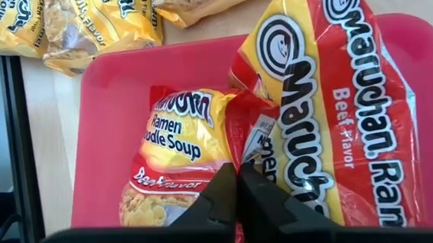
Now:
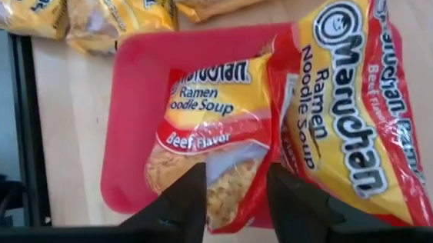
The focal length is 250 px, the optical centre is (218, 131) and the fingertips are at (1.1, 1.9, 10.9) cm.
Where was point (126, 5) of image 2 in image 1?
[102, 16]
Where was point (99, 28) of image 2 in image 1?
[75, 45]
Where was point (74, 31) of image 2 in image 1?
[50, 50]
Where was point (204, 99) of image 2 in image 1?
[170, 135]
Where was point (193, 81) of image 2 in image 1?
[163, 108]
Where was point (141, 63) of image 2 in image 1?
[116, 84]
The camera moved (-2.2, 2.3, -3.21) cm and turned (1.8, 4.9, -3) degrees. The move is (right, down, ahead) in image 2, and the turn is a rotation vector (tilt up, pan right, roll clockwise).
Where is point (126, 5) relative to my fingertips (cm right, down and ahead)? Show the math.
Same point in image 1: (102, 16)
Lens distortion: small
With the camera's turn undone = (102, 16) rotated by (-1.8, -4.9, 3) degrees = (83, 14)
Disparity in x = 83 - 126 = -43 px
Pixels from centre = 83 - 218 = -135 px
Depth = (focal length × move right - pixels from centre × move ahead) / disparity = (250 × (-2.2) - (-135) × (-3.21)) / (-43) = (-550 - 433.35) / (-43) = -983.35 / (-43) = 22.9 cm
Right of the camera = (x - centre x) × depth / focal length = (126 - 218) × 22.9 / 250 = -8.4 cm
Down from the camera = (y - centre y) × depth / focal length = (5 - 131) × 22.9 / 250 = -11.5 cm
Offset = (right, down, depth) - fingertips = (-8.4, -11.5, 22.9) - (1.1, 1.9, 10.9) = (-9.5, -13.4, 12.0) cm
If I closed now, would that point be between the fingertips? no
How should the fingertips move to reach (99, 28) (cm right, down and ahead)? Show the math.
Same point in image 1: (75, 45)
Lens distortion: small
With the camera's turn undone = (75, 45) rotated by (-1.8, -4.9, 3) degrees = (52, 41)
Disparity in x = 52 - 99 = -47 px
Pixels from centre = 52 - 218 = -166 px
Depth = (focal length × move right - pixels from centre × move ahead) / disparity = (250 × (-2.2) - (-166) × (-3.21)) / (-47) = (-550 - 532.86) / (-47) = -1082.86 / (-47) = 23.0 cm
Right of the camera = (x - centre x) × depth / focal length = (99 - 218) × 23.0 / 250 = -10.9 cm
Down from the camera = (y - centre y) × depth / focal length = (28 - 131) × 23.0 / 250 = -9.5 cm
Offset = (right, down, depth) - fingertips = (-10.9, -9.5, 23.0) - (1.1, 1.9, 10.9) = (-12.0, -11.4, 12.1) cm
If I closed now, would that point be between the fingertips? no
